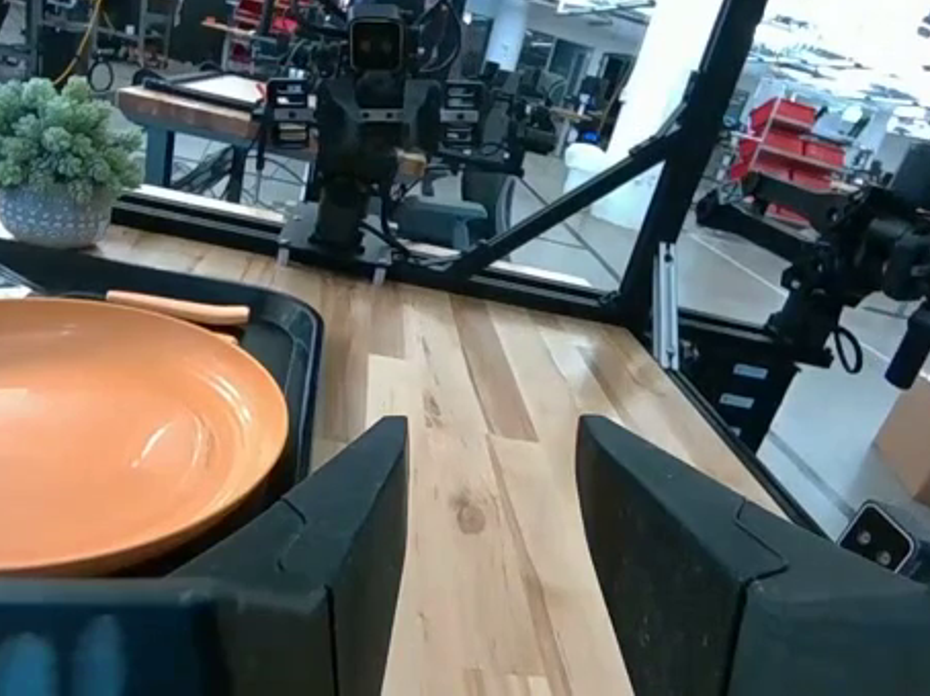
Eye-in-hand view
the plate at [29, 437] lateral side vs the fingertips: left
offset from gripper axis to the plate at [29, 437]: left: 24 centimeters, down: 12 centimeters
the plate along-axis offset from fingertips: 22 centimeters
